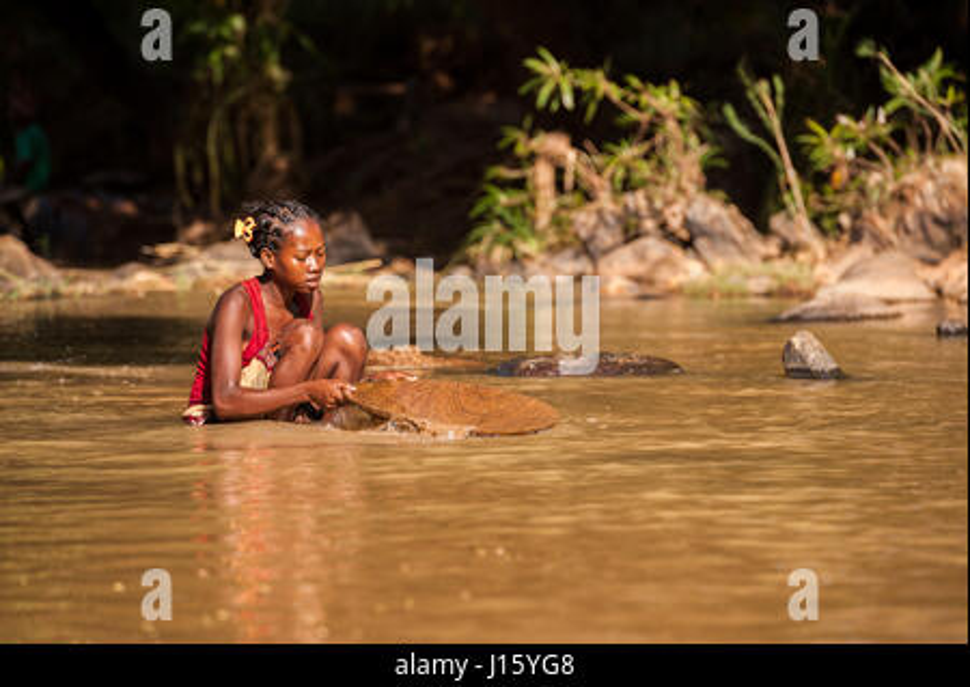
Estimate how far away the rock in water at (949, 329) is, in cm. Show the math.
Edges: (935, 328), (967, 328)
Real span ≈ 19.5 cm
Apparent span = 967 − 935 = 32 px
Focal length ≈ 1800 px
Distance = focal length × real span / apparent span = 1800 × 19.5 / 32 = 1096.9 cm
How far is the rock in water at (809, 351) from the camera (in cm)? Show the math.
Edges: (783, 371), (843, 371)
Real span ≈ 28.8 cm
Apparent span = 843 − 783 = 60 px
Distance = focal length × real span / apparent span = 1800 × 28.8 / 60 = 864.0 cm
